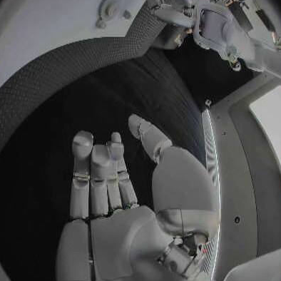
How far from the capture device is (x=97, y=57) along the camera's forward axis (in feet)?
0.885

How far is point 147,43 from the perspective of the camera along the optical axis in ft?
1.700

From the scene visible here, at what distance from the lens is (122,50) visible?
1.188 ft

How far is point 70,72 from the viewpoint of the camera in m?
0.205

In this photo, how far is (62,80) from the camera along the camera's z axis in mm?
192
